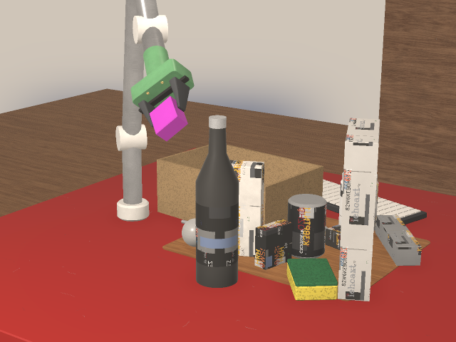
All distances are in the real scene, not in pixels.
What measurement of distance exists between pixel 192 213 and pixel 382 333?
0.603 metres

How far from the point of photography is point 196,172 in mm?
1839

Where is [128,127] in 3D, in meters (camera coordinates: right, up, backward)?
(-0.207, 0.090, -1.830)

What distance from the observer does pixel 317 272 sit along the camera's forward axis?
1.540 m

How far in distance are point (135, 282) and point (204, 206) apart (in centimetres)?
19.5

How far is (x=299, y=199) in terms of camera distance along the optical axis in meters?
1.685

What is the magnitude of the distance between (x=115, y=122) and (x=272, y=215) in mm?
5097

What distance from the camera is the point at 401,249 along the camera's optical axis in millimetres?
1646

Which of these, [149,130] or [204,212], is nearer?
[204,212]

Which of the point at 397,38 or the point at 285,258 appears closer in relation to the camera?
the point at 285,258

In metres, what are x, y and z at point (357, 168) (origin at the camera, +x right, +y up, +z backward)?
(0.212, 0.004, -1.441)

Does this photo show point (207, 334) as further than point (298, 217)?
No

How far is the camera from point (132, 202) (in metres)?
1.885

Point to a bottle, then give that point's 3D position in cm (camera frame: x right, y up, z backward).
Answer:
(216, 213), at (-1.9, -7.3, -151.6)

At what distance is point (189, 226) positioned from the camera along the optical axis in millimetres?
1716

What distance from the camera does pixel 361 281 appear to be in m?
1.495

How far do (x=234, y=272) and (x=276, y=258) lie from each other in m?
0.111

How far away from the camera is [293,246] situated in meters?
1.685
